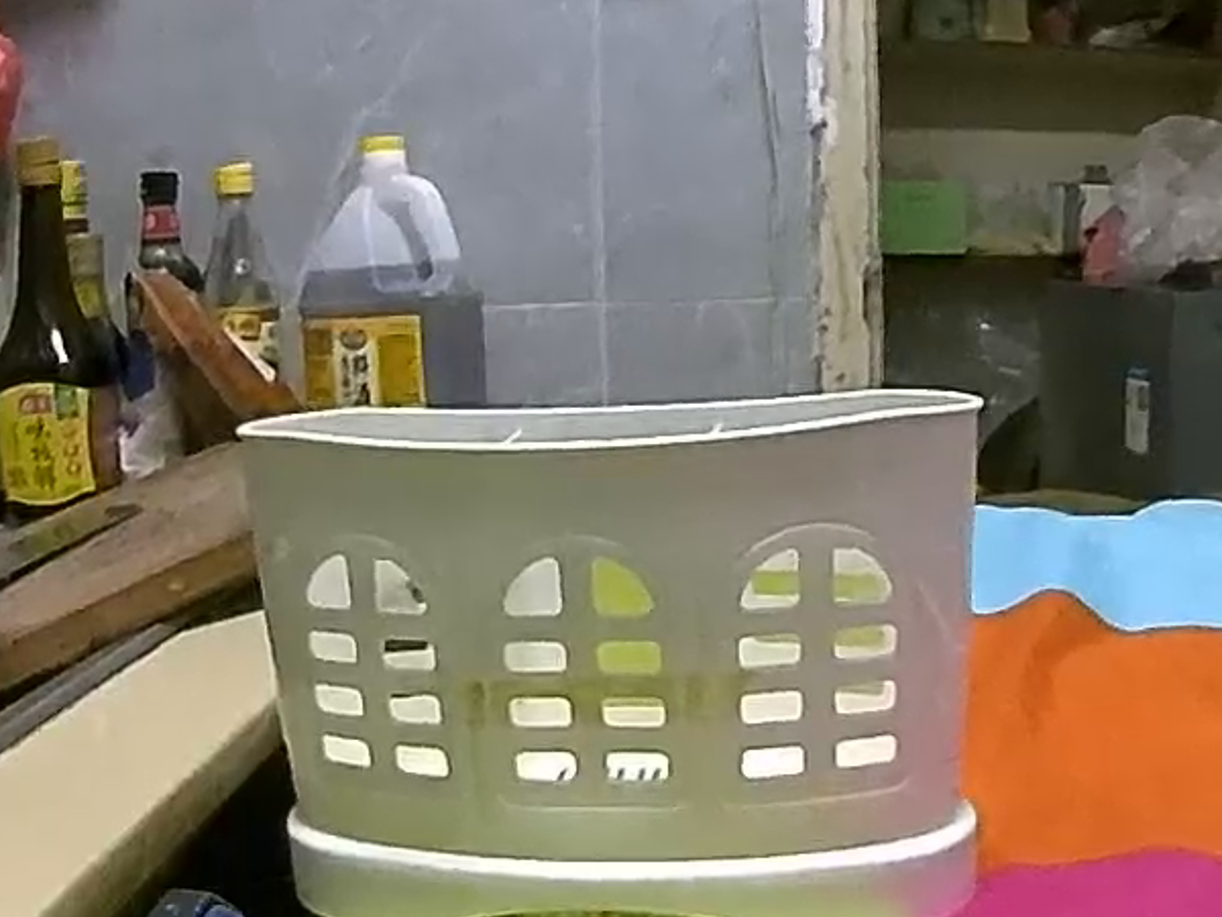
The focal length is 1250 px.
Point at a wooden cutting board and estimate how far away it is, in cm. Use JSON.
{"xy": [188, 541], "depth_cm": 55.7}
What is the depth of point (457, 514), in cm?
27.7
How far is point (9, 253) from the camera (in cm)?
91.0
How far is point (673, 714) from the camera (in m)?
0.29
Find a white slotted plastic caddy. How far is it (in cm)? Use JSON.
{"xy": [583, 659], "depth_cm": 28.4}
